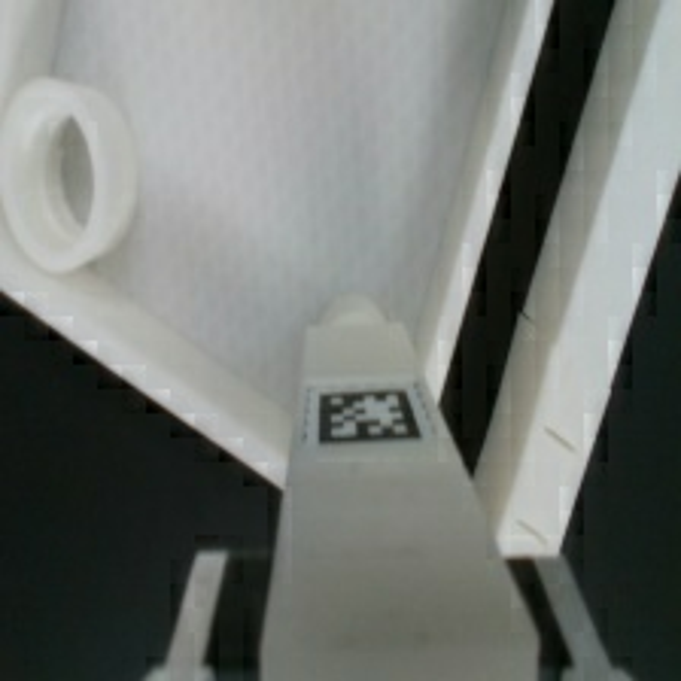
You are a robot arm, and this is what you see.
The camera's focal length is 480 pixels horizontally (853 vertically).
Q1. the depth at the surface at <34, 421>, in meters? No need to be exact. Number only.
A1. 0.19

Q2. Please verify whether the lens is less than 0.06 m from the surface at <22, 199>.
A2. no

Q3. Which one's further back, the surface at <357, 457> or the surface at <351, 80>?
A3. surface at <351, 80>

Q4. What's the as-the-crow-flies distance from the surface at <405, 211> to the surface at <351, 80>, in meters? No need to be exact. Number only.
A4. 0.03

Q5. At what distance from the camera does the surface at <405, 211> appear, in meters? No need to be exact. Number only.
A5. 0.18

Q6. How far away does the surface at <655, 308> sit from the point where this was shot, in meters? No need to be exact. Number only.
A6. 0.18

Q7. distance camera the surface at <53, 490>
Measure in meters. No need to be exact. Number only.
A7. 0.19

